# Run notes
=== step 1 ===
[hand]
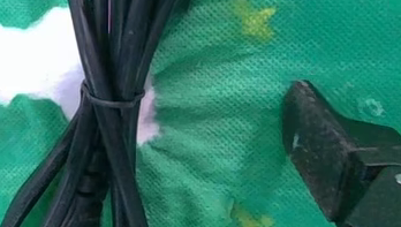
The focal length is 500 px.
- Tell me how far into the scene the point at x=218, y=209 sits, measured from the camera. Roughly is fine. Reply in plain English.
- The point at x=218, y=209 has a depth from the camera of 178 mm.
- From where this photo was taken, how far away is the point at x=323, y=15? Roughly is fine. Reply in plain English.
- Relative to the camera, the point at x=323, y=15 sits at a depth of 161 mm.
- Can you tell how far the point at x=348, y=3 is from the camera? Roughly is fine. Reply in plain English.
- In camera coordinates, the point at x=348, y=3 has a depth of 160 mm.
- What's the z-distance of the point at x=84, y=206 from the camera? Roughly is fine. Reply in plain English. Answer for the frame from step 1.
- The range from the camera to the point at x=84, y=206 is 160 mm.
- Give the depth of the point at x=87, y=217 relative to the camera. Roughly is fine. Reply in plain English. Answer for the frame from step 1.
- Relative to the camera, the point at x=87, y=217 sits at a depth of 162 mm.
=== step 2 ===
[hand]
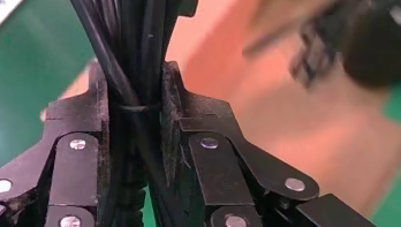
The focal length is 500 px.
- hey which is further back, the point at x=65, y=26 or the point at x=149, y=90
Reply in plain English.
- In terms of distance to the camera, between the point at x=65, y=26 and the point at x=149, y=90 the larger belongs to the point at x=65, y=26.
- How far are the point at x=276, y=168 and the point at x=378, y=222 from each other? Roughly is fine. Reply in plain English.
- From the point at x=276, y=168 to the point at x=378, y=222 it is 306 mm.
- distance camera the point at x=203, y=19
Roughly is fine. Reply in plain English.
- In camera coordinates, the point at x=203, y=19 has a depth of 452 mm.
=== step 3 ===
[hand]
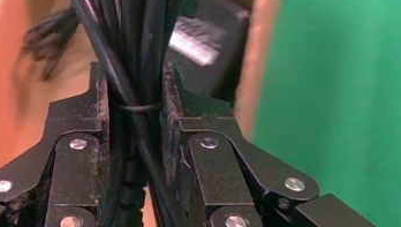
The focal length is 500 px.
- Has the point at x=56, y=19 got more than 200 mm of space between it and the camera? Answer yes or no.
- yes
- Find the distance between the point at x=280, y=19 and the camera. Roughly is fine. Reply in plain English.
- As far as I can tell, the point at x=280, y=19 is 312 mm from the camera.
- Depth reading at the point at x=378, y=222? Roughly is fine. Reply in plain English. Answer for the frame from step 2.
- Relative to the camera, the point at x=378, y=222 sits at a depth of 398 mm.
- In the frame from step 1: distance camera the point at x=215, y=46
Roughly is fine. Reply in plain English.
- The point at x=215, y=46 lies at roughly 163 mm from the camera.
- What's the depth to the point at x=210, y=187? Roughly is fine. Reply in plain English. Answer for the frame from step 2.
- The z-distance from the camera to the point at x=210, y=187 is 108 mm.
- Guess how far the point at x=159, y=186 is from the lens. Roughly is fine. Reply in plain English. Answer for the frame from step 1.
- Looking through the camera, the point at x=159, y=186 is about 178 mm away.
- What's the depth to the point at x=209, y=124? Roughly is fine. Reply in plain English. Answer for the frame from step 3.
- The camera's distance to the point at x=209, y=124 comes out to 131 mm.
